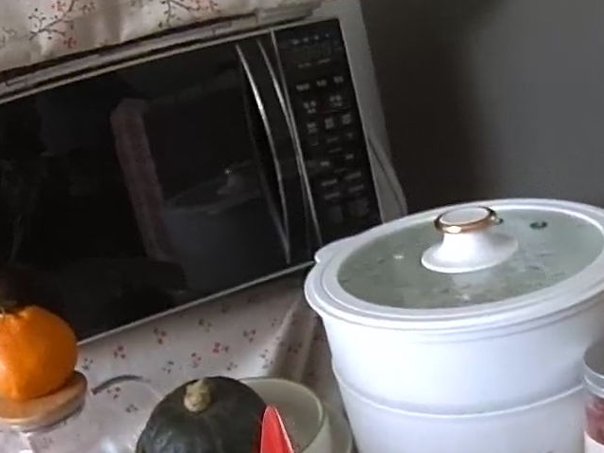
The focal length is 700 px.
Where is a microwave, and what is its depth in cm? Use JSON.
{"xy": [112, 195], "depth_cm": 64.7}
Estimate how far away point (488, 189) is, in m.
0.864
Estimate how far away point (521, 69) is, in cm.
72.6
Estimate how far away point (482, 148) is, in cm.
84.6
